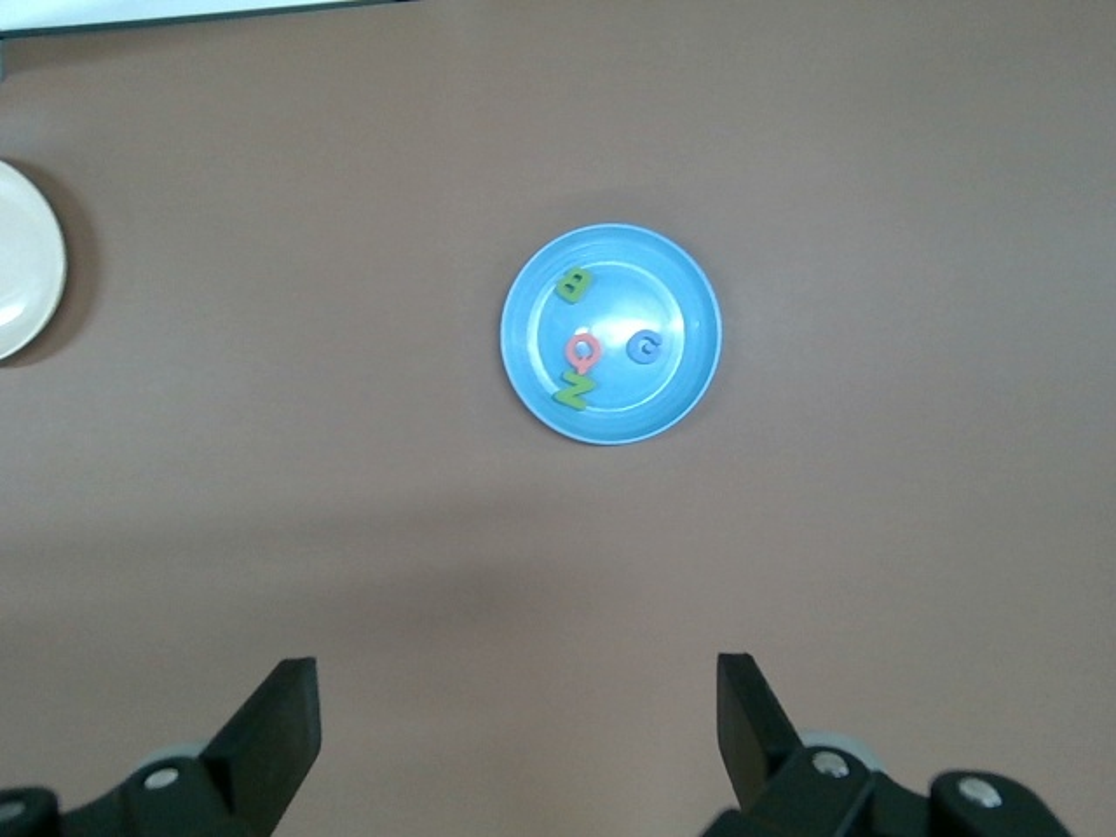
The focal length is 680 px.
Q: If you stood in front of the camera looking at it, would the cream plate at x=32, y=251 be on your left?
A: No.
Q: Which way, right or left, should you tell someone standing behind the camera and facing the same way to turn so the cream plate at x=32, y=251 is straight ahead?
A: Left.
